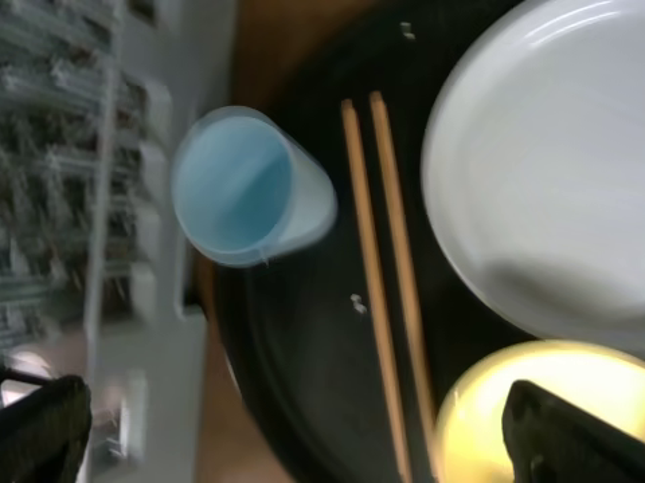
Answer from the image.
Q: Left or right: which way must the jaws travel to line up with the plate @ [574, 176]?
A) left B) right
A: B
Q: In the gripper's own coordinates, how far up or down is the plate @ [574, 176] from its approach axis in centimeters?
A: 0.6cm up
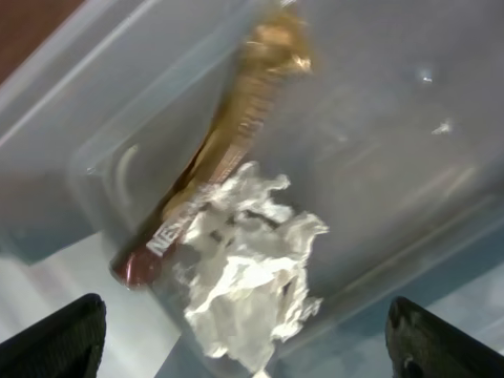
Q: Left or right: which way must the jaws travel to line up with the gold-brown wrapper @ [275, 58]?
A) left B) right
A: B
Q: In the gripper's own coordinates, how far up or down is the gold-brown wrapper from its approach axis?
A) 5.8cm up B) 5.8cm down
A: A
